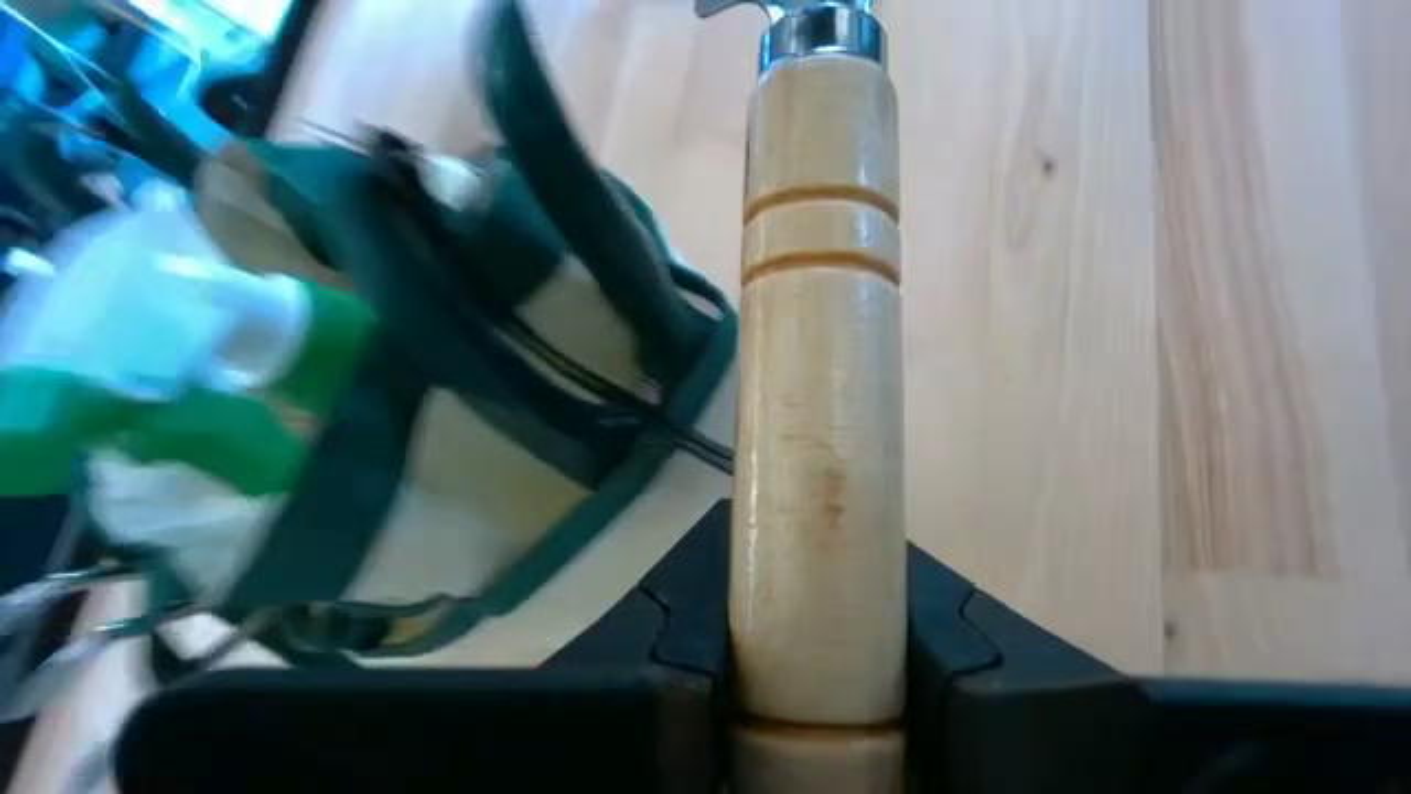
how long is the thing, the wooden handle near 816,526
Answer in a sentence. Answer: Taking its longest dimension, the wooden handle near 816,526 measures about 0.068 meters.
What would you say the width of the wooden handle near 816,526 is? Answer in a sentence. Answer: Edge to edge, the wooden handle near 816,526 spans 0.016 meters.
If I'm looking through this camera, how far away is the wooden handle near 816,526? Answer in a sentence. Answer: The wooden handle near 816,526 is at a depth of 0.066 meters.
